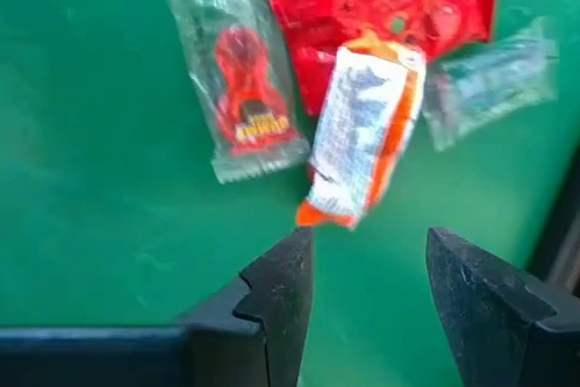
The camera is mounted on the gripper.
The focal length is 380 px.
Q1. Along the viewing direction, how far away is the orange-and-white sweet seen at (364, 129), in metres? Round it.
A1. 0.15 m

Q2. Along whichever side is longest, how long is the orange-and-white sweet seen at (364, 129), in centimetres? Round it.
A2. 8 cm

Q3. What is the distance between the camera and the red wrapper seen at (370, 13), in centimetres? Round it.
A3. 14 cm

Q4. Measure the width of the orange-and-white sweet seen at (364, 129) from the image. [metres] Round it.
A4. 0.04 m

